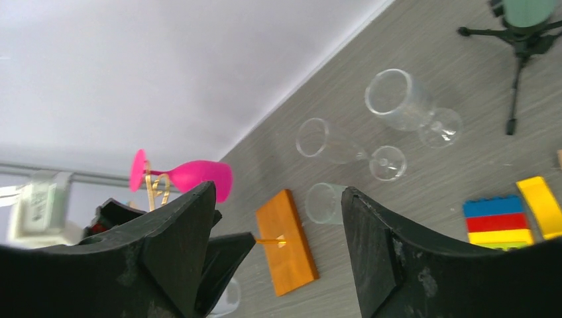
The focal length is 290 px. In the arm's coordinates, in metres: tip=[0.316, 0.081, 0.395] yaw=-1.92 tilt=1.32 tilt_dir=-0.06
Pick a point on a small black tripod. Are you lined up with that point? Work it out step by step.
Small black tripod: at (533, 43)
Where the gripper would land if lowered vertically: (476, 227)
Gap right in the image: about 0.106 m
Gap up in the image: about 0.208 m
Image right, in the arm's axes = (cos(yaw), sin(yaw)) = (cos(-1.92), sin(-1.92)) = (-0.342, -0.940)
Image up, in the arm's axes = (-sin(yaw), cos(yaw)) = (0.940, -0.342)
Move = gap right * image right + gap up * image up = 0.106 * (-0.342, -0.940) + 0.208 * (0.940, -0.342) = (0.159, -0.171) m
Target = tip + move = (0.316, 0.081) + (0.159, -0.171) = (0.475, -0.090) m
Distance to move = sqrt(0.159^2 + (-0.171)^2) = 0.233 m
Lined up (within 0.02 m)? 0.233 >= 0.02, so no
